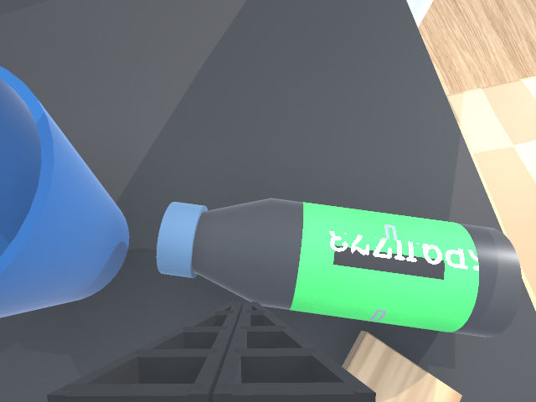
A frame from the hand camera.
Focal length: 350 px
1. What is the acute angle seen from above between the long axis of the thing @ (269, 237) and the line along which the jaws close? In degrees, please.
8°
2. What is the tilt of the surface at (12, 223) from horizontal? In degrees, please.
82°
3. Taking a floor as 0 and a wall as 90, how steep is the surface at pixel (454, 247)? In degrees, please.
19°
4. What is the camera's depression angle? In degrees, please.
73°
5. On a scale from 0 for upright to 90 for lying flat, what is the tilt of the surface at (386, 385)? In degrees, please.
90°
